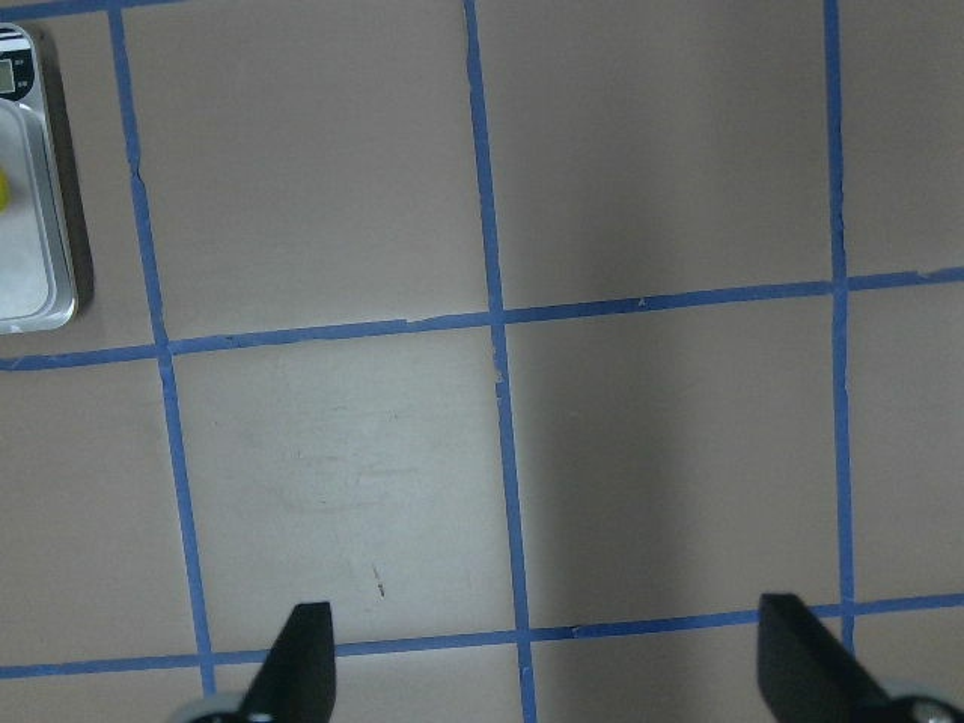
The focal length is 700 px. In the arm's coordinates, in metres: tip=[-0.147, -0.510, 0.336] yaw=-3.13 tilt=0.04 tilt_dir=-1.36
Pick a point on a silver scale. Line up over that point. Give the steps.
Silver scale: at (41, 217)
Going straight down, the gripper lands at: (511, 410)
Offset right in the image ≈ -0.305 m
Offset up in the image ≈ 0.141 m
Image right, in the arm's axes = (cos(yaw), sin(yaw)) = (cos(-3.13), sin(-3.13)) = (-1.000, -0.012)
Image up, in the arm's axes = (-sin(yaw), cos(yaw)) = (0.012, -1.000)
Move = offset right × image right + offset up × image up = -0.305 × (-1.000, -0.012) + 0.141 × (0.012, -1.000) = (0.307, -0.137) m
Target = tip + move = (-0.147, -0.510) + (0.307, -0.137) = (0.160, -0.647) m
Distance to move = √(0.307² + (-0.137)²) = 0.336 m
Lined up already (within 0.02 m)? 0.336 ≥ 0.02, so no
